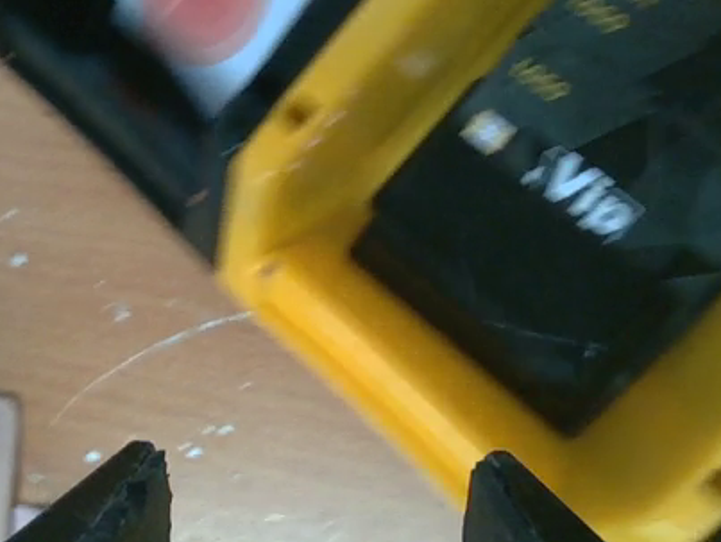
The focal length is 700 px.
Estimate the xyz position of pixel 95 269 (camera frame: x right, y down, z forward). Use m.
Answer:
(-0.098, -0.001, 0.253)

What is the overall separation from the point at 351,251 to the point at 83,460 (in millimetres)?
132

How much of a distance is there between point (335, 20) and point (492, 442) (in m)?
0.112

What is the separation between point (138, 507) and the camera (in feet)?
0.261

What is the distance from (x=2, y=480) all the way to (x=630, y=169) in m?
0.246

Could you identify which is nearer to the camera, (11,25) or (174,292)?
(11,25)

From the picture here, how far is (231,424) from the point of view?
0.244 metres

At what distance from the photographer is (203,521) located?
0.248m

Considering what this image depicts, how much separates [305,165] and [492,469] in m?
0.095

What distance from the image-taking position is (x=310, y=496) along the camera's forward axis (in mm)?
239

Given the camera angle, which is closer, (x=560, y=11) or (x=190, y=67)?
(x=560, y=11)

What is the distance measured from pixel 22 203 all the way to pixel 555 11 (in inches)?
7.90

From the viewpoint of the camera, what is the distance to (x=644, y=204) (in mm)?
200

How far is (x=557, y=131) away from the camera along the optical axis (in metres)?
0.204

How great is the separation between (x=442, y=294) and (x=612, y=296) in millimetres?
48

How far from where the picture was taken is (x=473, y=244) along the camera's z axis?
213 mm

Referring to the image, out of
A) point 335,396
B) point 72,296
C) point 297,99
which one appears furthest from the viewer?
point 72,296

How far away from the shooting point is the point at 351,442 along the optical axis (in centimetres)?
23.5

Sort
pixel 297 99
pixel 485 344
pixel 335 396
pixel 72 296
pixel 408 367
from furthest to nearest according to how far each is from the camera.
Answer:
pixel 72 296, pixel 335 396, pixel 485 344, pixel 408 367, pixel 297 99

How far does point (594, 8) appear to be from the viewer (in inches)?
7.86

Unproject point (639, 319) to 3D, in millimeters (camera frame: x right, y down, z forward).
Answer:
(78, 13, 203)

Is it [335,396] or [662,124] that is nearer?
[662,124]

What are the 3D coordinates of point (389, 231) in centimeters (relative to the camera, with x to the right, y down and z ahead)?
(0.9, -1.2, 21.9)
